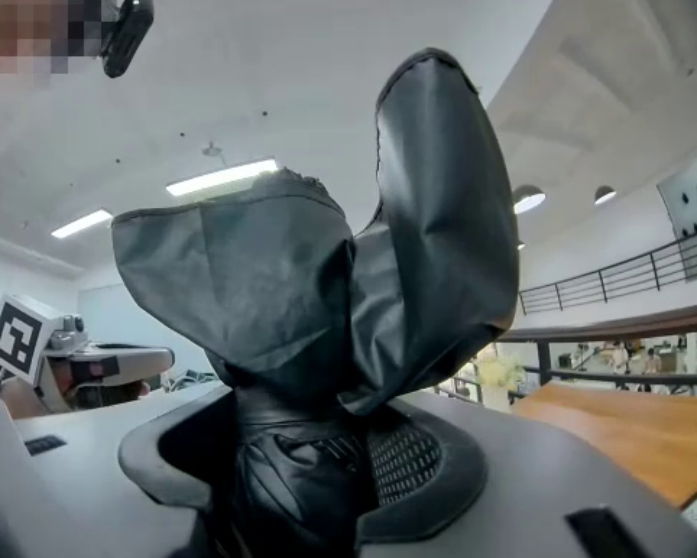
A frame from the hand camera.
Operator: Give the depth of the spot at pixel (104, 282) relative to the camera. Tell me briefly.
Robot: 2.17 metres from the camera.
Operator: In this image, is the spot at pixel (328, 152) over 1.9 metres away from the camera? Yes or no?
Robot: Yes.
Operator: What's the camera depth reading for the spot at pixel (340, 88)? Tell me briefly.
Robot: It's 1.93 metres away.
Operator: how far away is the spot at pixel (302, 103) from the camera in this shot
Tell me briefly.
Robot: The spot at pixel (302, 103) sits about 1.98 metres away.
Operator: What's the depth to the spot at pixel (198, 370)? Tell me briefly.
Robot: It's roughly 2.35 metres from the lens.
Operator: How far is the spot at pixel (104, 282) from the spot at pixel (340, 88)? Tell me briefly.
Robot: It comes to 4.36 metres.
